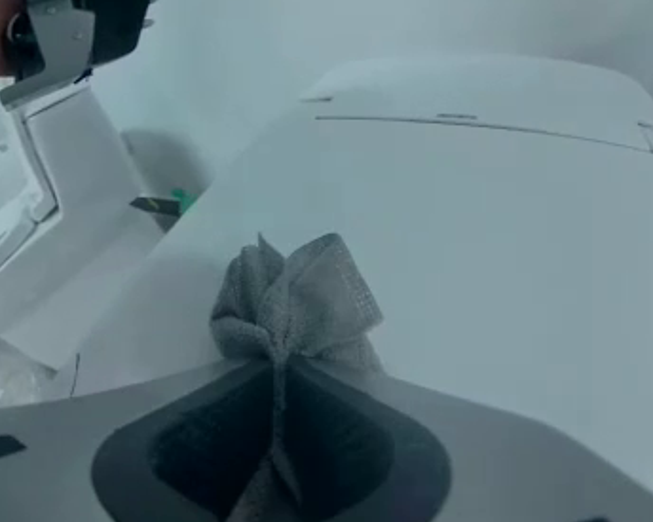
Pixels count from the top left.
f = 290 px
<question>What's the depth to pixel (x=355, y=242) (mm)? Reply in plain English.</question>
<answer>From the viewpoint of this photo, pixel (x=355, y=242) is 171 mm away.</answer>
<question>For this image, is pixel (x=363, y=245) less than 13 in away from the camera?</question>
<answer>yes</answer>
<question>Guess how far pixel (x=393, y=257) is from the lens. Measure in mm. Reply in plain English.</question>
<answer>The estimated depth of pixel (x=393, y=257) from the camera is 160 mm.</answer>
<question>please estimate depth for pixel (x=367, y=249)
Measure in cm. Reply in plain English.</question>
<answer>Seen from the camera, pixel (x=367, y=249) lies at a depth of 16.6 cm.</answer>
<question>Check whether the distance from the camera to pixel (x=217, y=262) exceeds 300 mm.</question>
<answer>no</answer>
